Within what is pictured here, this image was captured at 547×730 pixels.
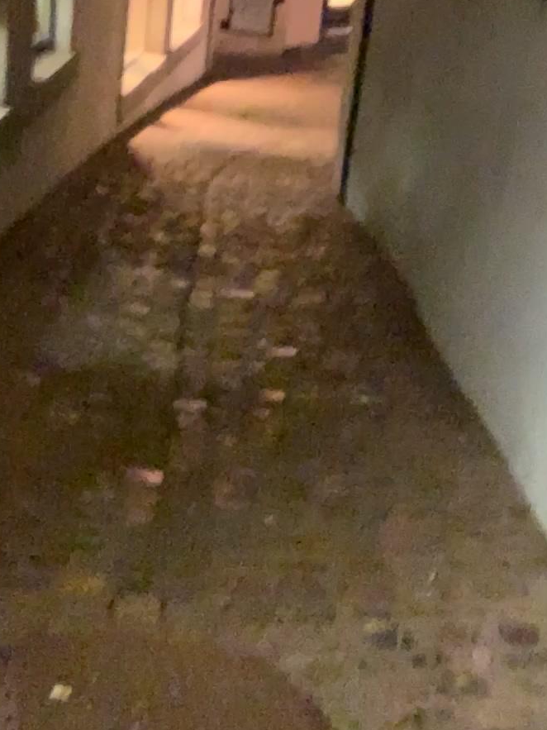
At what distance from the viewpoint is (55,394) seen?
369 cm

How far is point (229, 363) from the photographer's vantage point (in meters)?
4.11

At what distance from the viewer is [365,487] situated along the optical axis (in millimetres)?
3320

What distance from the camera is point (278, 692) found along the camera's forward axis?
8.03 ft

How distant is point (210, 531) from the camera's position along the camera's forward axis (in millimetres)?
3027

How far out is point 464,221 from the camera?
4.17 metres

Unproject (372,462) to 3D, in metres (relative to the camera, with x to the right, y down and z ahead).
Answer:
(0.26, 0.25, 3.47)

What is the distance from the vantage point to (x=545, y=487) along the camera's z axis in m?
3.15

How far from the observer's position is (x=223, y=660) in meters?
2.53

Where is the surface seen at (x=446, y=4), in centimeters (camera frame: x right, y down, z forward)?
(62, -129, 464)

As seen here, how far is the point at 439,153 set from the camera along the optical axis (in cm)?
462
